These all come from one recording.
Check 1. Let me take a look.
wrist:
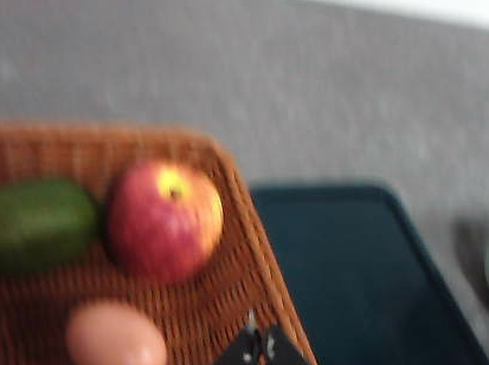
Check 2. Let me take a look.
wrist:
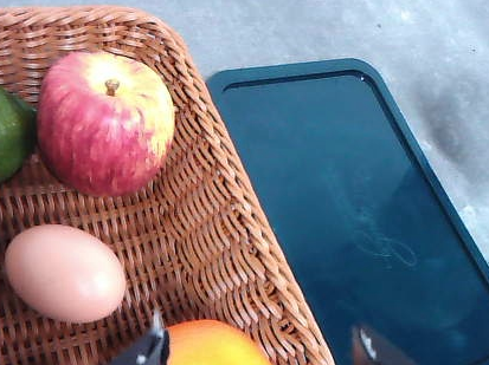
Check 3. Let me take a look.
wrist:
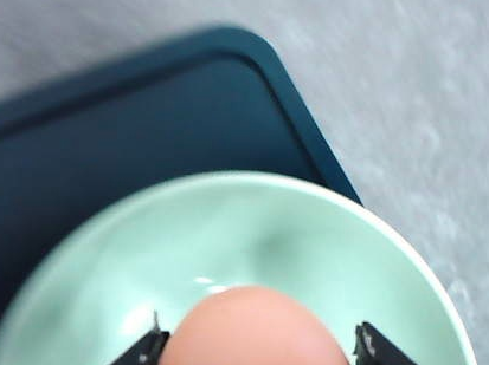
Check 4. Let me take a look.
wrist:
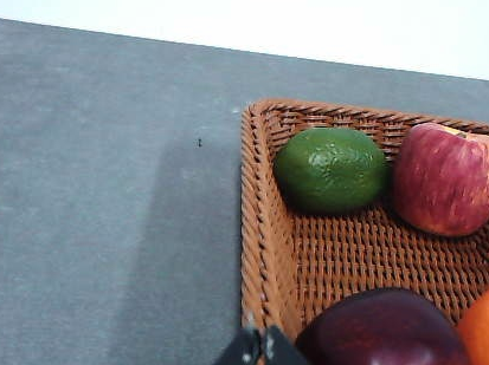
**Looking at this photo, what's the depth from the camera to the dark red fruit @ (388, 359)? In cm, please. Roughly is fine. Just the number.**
19

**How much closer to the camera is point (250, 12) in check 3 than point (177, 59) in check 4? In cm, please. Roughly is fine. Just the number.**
40

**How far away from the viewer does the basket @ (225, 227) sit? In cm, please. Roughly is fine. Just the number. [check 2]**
30

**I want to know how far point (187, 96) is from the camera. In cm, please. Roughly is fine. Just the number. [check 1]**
51

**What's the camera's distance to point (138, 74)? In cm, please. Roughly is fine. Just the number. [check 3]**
23

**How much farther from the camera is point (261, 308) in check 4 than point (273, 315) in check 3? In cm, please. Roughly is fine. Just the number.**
10

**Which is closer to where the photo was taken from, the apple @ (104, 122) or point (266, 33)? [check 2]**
apple @ (104, 122)

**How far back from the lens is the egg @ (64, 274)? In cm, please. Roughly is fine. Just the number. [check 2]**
25

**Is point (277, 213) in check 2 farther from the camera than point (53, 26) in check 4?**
No

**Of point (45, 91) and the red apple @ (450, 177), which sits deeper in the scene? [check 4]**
point (45, 91)

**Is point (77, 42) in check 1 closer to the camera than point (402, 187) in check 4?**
No

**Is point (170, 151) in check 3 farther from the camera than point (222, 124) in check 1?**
No

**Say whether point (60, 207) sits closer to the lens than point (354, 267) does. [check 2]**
Yes

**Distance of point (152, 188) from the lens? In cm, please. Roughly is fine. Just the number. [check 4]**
40

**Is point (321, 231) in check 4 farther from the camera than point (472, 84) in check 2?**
No

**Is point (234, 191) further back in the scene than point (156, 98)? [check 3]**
No

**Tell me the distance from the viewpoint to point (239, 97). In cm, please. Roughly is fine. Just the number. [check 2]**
41

